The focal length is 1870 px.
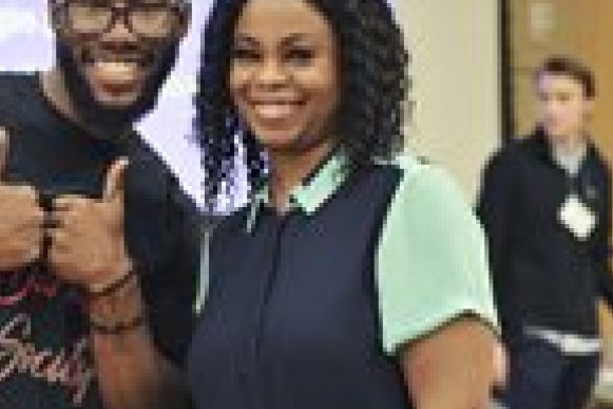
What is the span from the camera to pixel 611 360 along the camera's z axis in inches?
270

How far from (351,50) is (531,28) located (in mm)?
5779

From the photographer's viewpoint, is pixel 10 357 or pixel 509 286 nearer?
pixel 10 357

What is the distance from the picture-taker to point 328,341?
1.61m

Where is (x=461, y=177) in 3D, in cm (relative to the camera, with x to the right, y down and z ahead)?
(57, -10, 686)

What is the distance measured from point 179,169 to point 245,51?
16.8 inches

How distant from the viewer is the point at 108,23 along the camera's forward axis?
1748 millimetres

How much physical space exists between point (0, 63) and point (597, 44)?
3.10 metres

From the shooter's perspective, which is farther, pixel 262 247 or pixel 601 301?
pixel 601 301

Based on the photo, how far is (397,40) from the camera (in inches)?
67.5

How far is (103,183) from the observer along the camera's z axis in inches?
70.9

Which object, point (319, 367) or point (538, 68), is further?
point (538, 68)

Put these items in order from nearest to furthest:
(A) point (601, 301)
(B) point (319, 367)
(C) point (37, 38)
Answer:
(B) point (319, 367)
(C) point (37, 38)
(A) point (601, 301)

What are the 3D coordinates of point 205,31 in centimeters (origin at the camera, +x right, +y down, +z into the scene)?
(-10, -16, 177)

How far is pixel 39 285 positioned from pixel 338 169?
31cm

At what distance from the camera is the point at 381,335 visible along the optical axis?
1.61 m

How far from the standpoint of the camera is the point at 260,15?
66.4 inches

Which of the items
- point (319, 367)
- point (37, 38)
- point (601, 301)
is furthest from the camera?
point (601, 301)

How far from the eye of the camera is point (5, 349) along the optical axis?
68.5 inches

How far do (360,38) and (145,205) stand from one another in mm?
308

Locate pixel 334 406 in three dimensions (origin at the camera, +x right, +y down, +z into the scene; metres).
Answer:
(0.02, 0.17, 1.62)

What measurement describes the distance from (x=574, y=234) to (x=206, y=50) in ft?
13.6

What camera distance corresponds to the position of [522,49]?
289 inches
